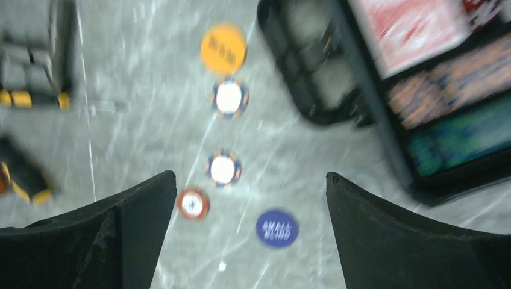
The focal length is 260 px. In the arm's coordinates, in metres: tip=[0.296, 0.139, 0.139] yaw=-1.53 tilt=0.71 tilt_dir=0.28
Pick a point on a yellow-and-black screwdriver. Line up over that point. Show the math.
Yellow-and-black screwdriver: pixel (25, 179)
Going straight down, the gripper lands at: (280, 138)
Gap right in the picture ≈ -0.307 m
Gap up in the picture ≈ -0.056 m
Picture right, in the arm's axes = (cos(yaw), sin(yaw)) = (cos(-1.53), sin(-1.53)) = (0.041, -0.999)
Picture up, in the arm's axes = (-sin(yaw), cos(yaw)) = (0.999, 0.041)
Move = gap right × picture right + gap up × picture up = -0.307 × (0.041, -0.999) + (-0.056) × (0.999, 0.041) = (-0.069, 0.304) m
New position = tip + move = (0.296, 0.139) + (-0.069, 0.304) = (0.227, 0.443) m
Distance to move = √((-0.069)² + 0.304²) = 0.312 m
Already lined up (within 0.02 m)? 0.312 ≥ 0.02, so no
